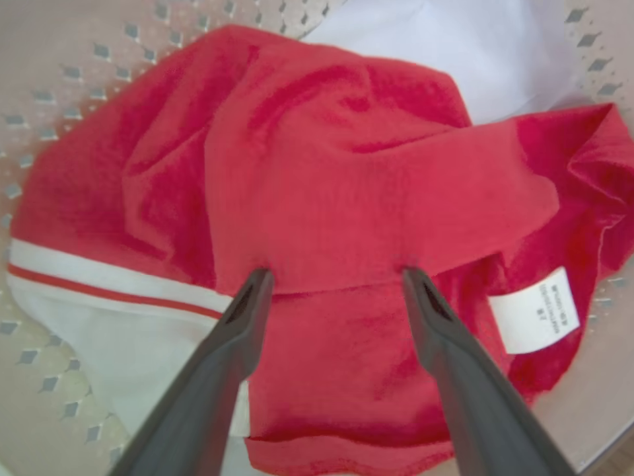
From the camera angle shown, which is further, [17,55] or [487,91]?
[487,91]

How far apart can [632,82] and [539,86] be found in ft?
0.138

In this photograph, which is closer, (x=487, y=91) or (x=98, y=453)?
(x=98, y=453)

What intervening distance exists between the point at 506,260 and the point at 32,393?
0.616 feet

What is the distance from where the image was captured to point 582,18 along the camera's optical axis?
0.444ft

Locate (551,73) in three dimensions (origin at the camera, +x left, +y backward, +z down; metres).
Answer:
(-0.120, -0.159, -0.085)

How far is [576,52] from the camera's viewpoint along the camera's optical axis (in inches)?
5.67

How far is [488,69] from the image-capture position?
0.573ft

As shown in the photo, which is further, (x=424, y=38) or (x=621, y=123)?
(x=424, y=38)

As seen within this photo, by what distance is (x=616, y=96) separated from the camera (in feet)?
0.452

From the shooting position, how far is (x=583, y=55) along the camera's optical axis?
142mm

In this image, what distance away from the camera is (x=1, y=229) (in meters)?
0.127

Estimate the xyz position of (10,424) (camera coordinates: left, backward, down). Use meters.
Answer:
(0.101, -0.101, 0.061)

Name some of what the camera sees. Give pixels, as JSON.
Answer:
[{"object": "clothing", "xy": [332, 198]}]

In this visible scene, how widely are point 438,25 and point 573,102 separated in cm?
8.1

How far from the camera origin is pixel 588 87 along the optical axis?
5.77 inches

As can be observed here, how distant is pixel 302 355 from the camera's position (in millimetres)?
130

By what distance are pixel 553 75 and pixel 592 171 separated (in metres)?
0.057
